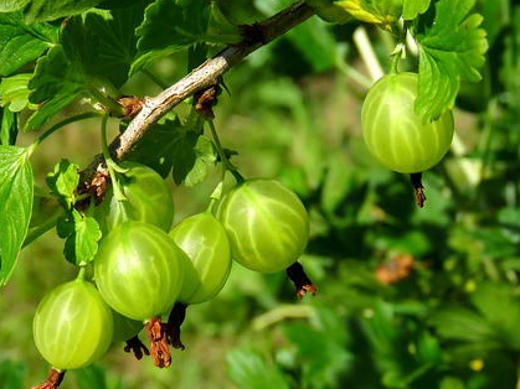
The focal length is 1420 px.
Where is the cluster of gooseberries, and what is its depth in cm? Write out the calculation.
Pixel: (163, 266)
Endpoints: (36, 343), (292, 192)
Size in the image = sqrt((292 - 36)^2 + (343 - 192)^2) = 297 px
Real size ≈ 5.1 cm
Distance from the camera = focal length * real size / size in the image = 1420 * 5.1 / 297 = 24.4 cm
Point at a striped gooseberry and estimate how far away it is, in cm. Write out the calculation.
Pixel: (403, 126)
Endpoints: (375, 83), (430, 167)
Size in the image = sqrt((430 - 375)^2 + (167 - 83)^2) = 100 px
Real size ≈ 1.7 cm
Distance from the camera = focal length * real size / size in the image = 1420 * 1.7 / 100 = 24.1 cm
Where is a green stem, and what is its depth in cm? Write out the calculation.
Pixel: (112, 164)
Endpoints: (102, 117), (121, 200)
Size in the image = sqrt((121 - 102)^2 + (200 - 117)^2) = 85 px
Real size ≈ 1.4 cm
Distance from the camera = focal length * real size / size in the image = 1420 * 1.4 / 85 = 23.4 cm
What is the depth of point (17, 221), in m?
0.241
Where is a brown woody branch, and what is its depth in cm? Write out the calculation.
Pixel: (206, 74)
Endpoints: (109, 146), (303, 3)
Size in the image = sqrt((303 - 109)^2 + (146 - 3)^2) = 241 px
Real size ≈ 4.2 cm
Distance from the camera = focal length * real size / size in the image = 1420 * 4.2 / 241 = 24.7 cm
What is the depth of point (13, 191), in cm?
24.2
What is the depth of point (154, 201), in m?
0.248
